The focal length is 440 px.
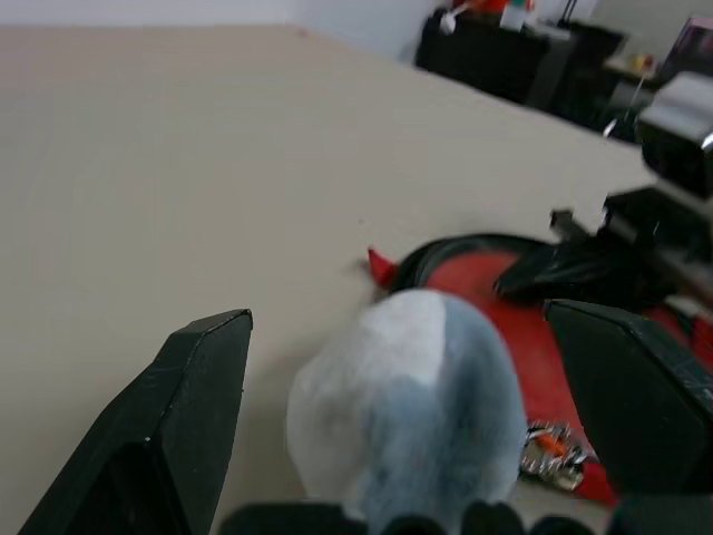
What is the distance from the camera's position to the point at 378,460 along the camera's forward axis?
0.087 metres

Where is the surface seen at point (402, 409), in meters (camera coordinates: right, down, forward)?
(0.010, 0.028, 0.089)

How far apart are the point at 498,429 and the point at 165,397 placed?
0.224 ft

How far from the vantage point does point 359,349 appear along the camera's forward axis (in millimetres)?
105

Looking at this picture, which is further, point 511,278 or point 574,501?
point 511,278

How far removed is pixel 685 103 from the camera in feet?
0.648

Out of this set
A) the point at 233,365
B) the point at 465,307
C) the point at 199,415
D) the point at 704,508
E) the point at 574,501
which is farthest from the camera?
the point at 574,501

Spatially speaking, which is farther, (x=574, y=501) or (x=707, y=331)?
(x=707, y=331)

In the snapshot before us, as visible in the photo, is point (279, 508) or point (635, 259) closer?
point (279, 508)

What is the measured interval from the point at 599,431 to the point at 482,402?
2.2 cm

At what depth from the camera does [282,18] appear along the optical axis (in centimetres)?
84.3

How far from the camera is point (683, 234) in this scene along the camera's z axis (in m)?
0.208

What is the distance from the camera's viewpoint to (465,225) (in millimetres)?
324

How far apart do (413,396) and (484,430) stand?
1.6 cm

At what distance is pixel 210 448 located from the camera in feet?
0.241

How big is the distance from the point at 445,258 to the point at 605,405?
182 mm

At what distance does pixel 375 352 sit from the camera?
4.00 inches

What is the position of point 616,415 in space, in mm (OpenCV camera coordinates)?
(47, 26, 77)

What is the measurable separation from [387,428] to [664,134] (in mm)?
205

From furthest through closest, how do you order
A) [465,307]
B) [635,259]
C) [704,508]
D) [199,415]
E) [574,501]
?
[635,259], [574,501], [465,307], [199,415], [704,508]

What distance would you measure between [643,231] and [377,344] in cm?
18.1

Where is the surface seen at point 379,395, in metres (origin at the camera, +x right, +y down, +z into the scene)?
(0.005, 0.026, 0.091)

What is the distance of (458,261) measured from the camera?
10.29 inches
